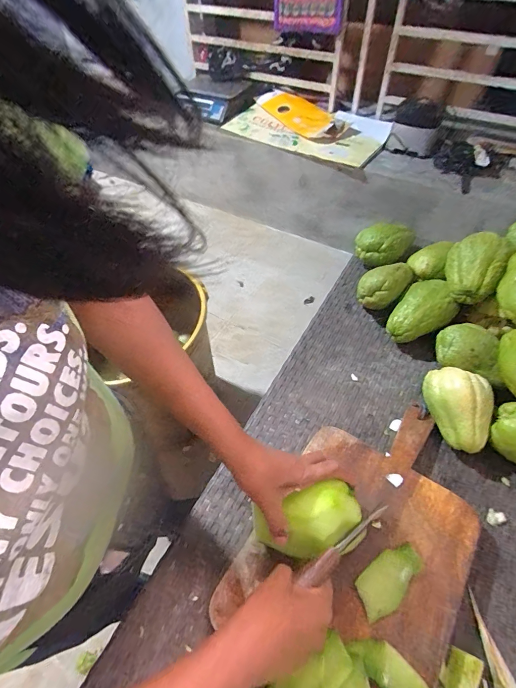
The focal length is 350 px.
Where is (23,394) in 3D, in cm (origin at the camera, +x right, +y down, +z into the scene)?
(-10.7, 2.3, 16.2)

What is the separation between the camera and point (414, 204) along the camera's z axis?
149.2cm

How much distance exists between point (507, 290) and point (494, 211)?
109.5 cm

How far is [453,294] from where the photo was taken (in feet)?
1.920

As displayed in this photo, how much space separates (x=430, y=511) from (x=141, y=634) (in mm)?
382

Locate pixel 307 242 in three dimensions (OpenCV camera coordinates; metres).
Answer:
(0.270, -0.552, 1.920)

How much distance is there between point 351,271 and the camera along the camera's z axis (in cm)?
77.5

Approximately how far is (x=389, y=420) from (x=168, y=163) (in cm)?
201.0

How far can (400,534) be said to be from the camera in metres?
0.442

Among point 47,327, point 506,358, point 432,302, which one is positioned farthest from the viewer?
point 432,302

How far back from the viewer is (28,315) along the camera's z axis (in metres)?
0.167

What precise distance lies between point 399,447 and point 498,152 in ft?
5.487

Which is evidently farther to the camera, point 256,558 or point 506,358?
point 506,358

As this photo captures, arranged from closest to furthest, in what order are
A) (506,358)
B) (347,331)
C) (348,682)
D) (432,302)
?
(348,682) < (506,358) < (432,302) < (347,331)

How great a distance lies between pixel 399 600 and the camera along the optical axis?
39.3 centimetres

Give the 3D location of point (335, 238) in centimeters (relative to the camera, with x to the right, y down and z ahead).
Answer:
(40.3, -54.7, 184.0)

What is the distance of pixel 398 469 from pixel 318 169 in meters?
1.503

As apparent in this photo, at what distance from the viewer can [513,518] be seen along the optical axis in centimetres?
47.4

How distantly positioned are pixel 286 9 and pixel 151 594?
210.3 centimetres

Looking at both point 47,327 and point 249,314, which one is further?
point 249,314

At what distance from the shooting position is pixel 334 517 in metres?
0.401

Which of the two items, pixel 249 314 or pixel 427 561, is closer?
pixel 427 561

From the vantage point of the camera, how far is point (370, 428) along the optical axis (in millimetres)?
557
